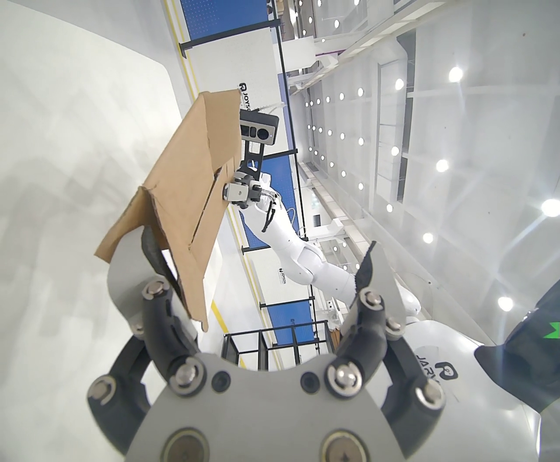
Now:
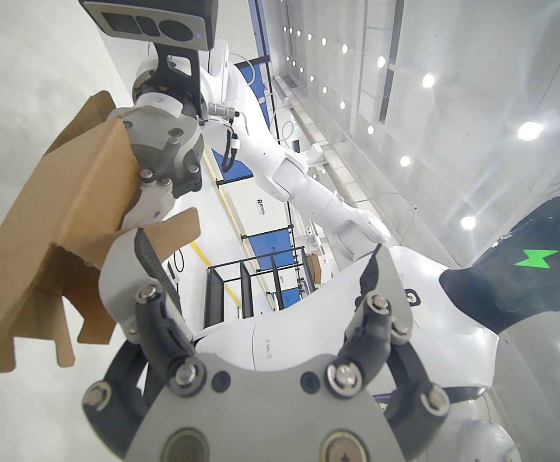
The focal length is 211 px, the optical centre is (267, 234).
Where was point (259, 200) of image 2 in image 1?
[280, 269]
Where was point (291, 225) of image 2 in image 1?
[312, 297]
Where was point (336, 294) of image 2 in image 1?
hidden
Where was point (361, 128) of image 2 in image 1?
[379, 206]
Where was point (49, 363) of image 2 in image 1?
hidden
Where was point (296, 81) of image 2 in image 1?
[317, 166]
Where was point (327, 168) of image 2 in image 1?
[348, 241]
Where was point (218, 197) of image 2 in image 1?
[242, 264]
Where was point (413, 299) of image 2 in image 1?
[450, 372]
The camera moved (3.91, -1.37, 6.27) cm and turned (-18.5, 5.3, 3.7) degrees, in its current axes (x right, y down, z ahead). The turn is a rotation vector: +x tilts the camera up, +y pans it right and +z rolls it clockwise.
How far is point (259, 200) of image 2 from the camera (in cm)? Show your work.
Match in image 1: (280, 269)
Lens distortion: small
Without the rotation = (280, 269) rotated by (18.5, -5.3, -3.7) degrees = (260, 200)
Parallax in x = 260 - 259 = 1 px, too small to triangulate
Estimated depth ≈ 386.1 cm
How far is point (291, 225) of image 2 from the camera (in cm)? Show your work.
Match in image 1: (312, 297)
Lens distortion: small
Without the rotation = (312, 297) rotated by (18.5, -5.3, -3.7) degrees = (292, 224)
Parallax in x = 292 - 291 = 1 px, too small to triangulate
Estimated depth ≈ 405.1 cm
